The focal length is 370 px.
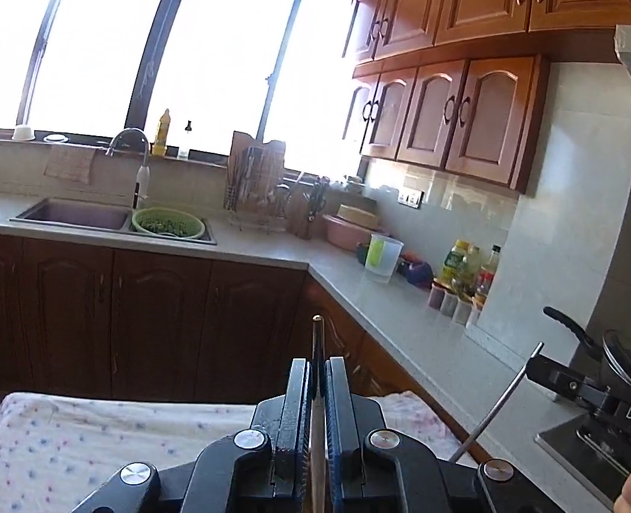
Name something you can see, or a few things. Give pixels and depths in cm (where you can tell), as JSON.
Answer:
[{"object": "green colander", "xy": [168, 224], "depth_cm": 138.5}, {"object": "sink", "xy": [74, 215], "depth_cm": 135.0}, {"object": "white flowered cloth", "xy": [92, 440], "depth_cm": 40.8}, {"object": "wok", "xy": [625, 356], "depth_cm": 52.4}, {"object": "thin metal chopstick", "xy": [317, 470]}]

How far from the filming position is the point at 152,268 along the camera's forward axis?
46.89 inches

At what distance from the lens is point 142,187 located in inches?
57.46

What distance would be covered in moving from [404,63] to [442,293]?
37.39 inches

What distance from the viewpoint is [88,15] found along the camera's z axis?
1353 millimetres

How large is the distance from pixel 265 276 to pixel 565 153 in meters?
1.082

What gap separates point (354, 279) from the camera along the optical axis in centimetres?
133.3

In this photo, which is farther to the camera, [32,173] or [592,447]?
[32,173]

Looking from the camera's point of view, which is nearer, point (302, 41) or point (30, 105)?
point (30, 105)

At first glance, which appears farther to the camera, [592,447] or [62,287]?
[62,287]

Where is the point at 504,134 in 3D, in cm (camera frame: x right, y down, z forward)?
(55.3, -36.5, 94.7)

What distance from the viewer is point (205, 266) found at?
126.6cm

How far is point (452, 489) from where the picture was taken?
6.6 centimetres

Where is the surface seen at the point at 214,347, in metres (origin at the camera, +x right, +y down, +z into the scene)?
(-0.394, 0.352, 1.381)

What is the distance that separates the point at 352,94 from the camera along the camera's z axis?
183.4 centimetres

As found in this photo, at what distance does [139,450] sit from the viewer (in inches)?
16.75

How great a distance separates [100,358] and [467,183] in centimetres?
162.7

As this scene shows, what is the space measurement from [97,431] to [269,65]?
189.7 centimetres
